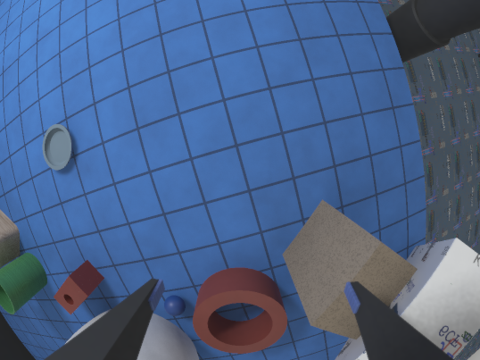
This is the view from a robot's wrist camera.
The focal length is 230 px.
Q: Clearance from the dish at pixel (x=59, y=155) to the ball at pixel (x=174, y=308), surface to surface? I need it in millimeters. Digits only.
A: 215
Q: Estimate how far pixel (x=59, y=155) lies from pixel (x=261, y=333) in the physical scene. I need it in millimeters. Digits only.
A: 350
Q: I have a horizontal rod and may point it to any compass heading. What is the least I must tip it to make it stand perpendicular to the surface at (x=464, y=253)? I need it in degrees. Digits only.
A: 43
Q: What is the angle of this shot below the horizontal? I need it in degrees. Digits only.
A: 81
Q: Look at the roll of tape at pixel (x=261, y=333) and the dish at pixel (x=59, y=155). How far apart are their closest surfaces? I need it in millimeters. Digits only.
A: 232
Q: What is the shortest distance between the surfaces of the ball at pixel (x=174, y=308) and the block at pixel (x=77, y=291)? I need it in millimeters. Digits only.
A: 97
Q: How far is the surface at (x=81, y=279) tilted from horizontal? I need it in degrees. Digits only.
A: 90
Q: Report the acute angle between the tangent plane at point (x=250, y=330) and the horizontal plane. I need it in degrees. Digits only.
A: 90
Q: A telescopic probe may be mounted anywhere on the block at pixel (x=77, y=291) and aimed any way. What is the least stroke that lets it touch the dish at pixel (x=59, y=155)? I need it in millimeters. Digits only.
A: 130
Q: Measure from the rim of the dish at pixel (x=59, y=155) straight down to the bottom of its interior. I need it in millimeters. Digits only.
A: 7
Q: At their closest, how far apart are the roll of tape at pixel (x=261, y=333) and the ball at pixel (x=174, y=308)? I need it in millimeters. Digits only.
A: 15
